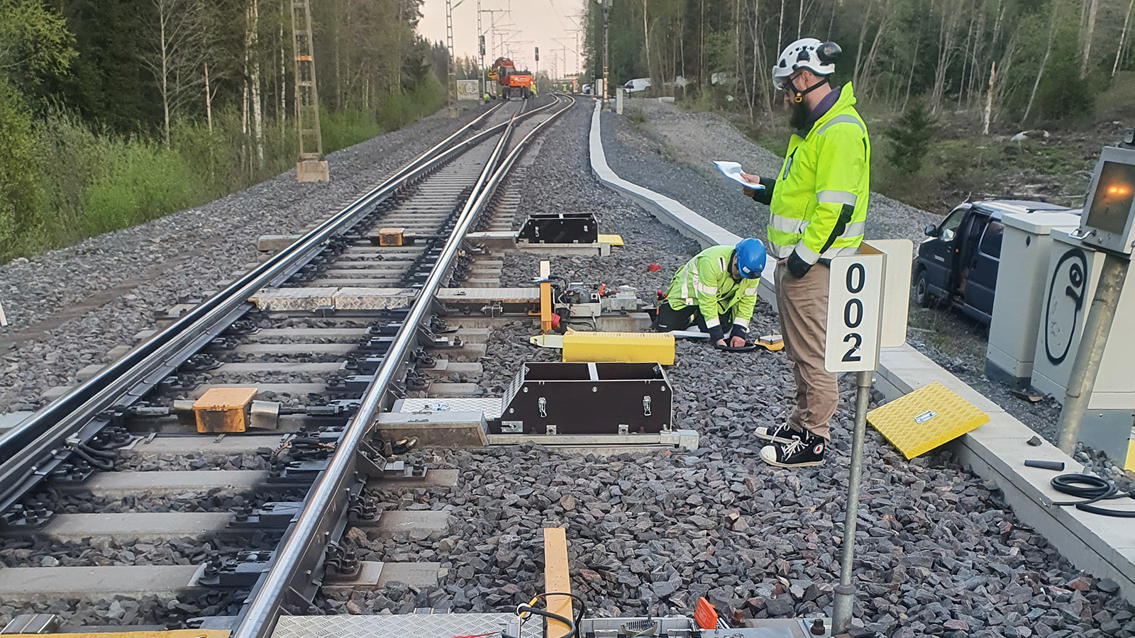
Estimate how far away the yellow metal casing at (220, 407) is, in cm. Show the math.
Edge pixels: (192, 407), (250, 407)
Actual size ≈ 30.5 cm
Size in pixels = 250 - 192 = 58 px
Focal length ≈ 840 px
Depth = focal length · actual size / size in pixels = 840 · 30.5 / 58 = 441.7 cm
